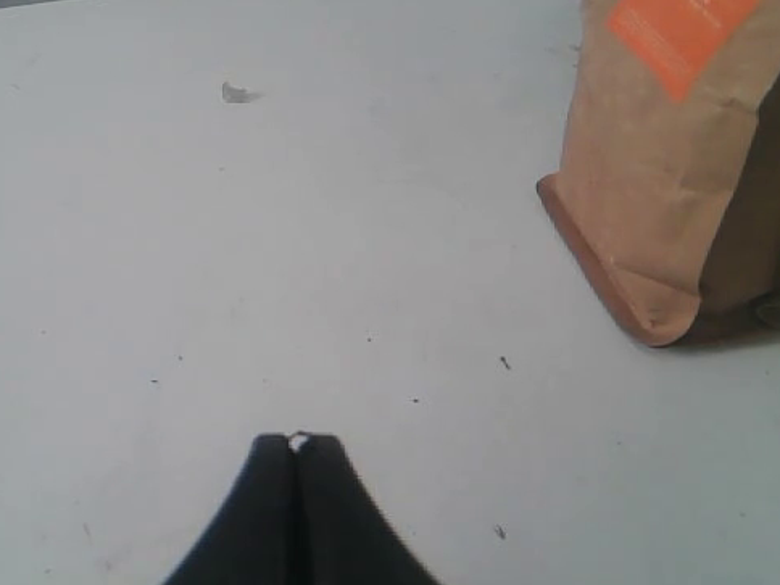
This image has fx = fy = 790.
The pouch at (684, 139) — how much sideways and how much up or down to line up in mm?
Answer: right 134 / up 21
